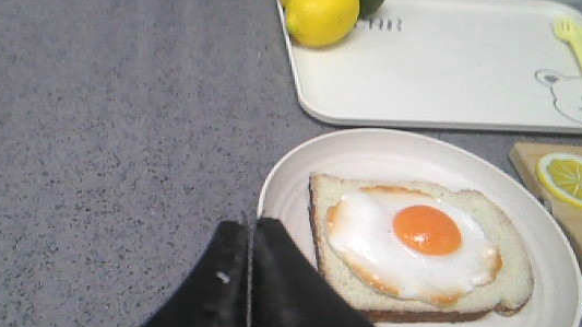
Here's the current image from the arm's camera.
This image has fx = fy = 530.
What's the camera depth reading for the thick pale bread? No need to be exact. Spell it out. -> Thirty-two centimetres.
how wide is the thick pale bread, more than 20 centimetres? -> No.
